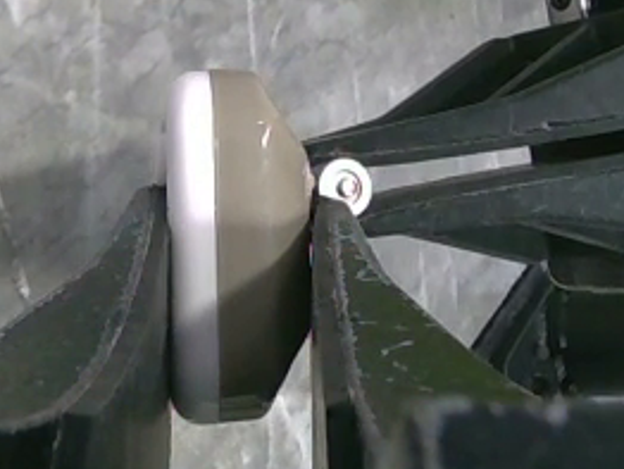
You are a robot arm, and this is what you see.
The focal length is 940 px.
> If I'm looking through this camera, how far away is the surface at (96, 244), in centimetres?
approx. 24.8cm
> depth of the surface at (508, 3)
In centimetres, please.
approx. 57.7cm
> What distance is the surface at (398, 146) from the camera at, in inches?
approx. 6.6in
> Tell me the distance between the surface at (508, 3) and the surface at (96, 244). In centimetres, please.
approx. 40.4cm
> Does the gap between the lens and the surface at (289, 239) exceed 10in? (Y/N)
N
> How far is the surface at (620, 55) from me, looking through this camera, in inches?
approx. 6.4in
